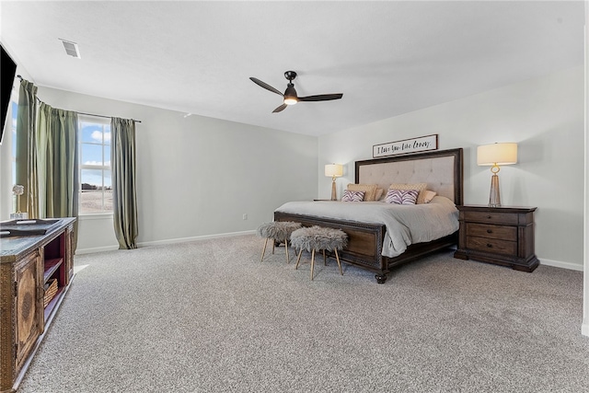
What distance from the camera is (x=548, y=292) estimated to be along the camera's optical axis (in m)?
2.24

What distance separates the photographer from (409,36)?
2.27 metres

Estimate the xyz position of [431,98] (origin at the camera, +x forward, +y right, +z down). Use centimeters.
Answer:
(384, 219, -156)

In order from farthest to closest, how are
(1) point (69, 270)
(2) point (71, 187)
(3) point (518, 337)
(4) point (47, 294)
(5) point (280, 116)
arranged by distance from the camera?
(5) point (280, 116)
(2) point (71, 187)
(1) point (69, 270)
(4) point (47, 294)
(3) point (518, 337)

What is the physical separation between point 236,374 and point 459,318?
1.62 metres

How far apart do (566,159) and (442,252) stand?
72.7 inches

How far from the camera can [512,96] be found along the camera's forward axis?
3.33 meters

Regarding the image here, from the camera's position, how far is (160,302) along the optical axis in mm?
2084

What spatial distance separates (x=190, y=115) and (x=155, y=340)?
4.05 meters

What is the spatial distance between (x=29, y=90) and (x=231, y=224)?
3.41 m

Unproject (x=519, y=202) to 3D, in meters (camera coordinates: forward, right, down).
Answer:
(3.29, 3.09, 0.08)

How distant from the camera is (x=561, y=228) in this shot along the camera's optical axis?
2.96 meters

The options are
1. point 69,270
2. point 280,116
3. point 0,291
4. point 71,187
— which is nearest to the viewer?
point 0,291

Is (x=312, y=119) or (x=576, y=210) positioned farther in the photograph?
(x=312, y=119)

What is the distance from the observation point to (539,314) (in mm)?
1839

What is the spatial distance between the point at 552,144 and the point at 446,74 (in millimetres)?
1604

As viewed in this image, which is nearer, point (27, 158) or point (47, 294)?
point (47, 294)

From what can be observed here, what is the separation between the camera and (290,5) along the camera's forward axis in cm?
188

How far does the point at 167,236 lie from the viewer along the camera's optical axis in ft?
14.4

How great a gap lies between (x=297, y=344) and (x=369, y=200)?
12.0ft

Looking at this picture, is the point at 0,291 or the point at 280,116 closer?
the point at 0,291

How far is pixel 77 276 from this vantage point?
2721 millimetres

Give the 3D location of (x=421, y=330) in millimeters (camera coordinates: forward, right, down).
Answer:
(1635, 862, 916)
